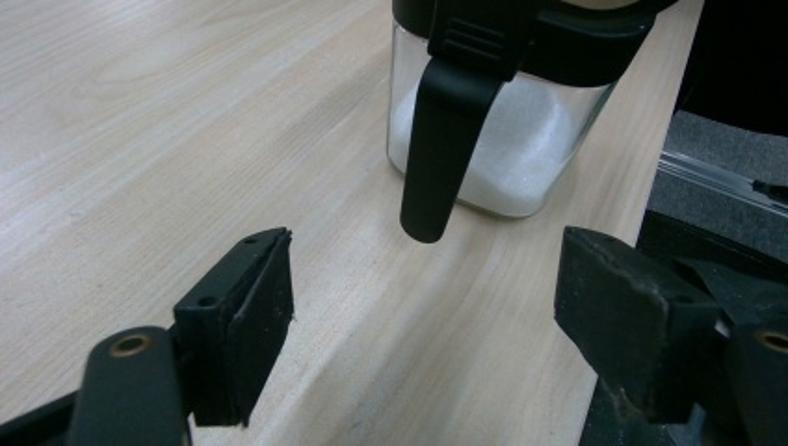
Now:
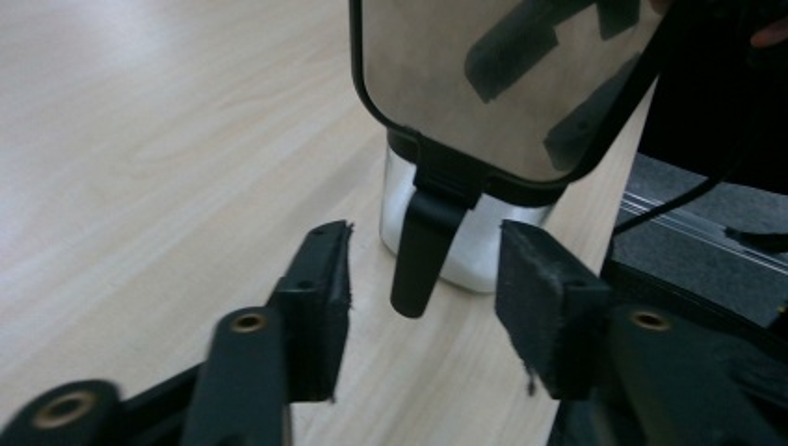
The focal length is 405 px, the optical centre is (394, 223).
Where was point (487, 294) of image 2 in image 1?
[518, 218]
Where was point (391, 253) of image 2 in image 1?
[399, 173]
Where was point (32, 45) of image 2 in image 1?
out of view
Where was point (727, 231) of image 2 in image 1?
[755, 184]
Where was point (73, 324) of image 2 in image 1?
[23, 257]
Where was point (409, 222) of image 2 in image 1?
[422, 109]
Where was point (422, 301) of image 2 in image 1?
[441, 222]
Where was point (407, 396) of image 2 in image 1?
[424, 336]
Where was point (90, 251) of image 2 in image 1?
[46, 178]
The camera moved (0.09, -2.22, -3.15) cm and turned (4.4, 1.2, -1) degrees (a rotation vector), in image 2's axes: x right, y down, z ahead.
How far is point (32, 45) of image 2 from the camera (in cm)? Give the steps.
Same point in image 1: out of view, so can't triangulate
Estimated depth ≈ 30.8 cm
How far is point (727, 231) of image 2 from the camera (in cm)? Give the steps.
Same point in image 1: (755, 184)
Lens distortion: small
Without the rotation = (755, 184) rotated by (-4.4, -1.2, 1) degrees = (739, 222)
Disparity in x = 739 - 727 = 12 px
Pixels from centre = 739 - 394 = 345 px
Depth = (focal length * move right - pixels from centre * move ahead) / disparity = (405 * 0.09 - 345 * (-3.15)) / 12 = (36.45 - (-1086.75)) / 12 = 1123.2 / 12 = 93.6 cm
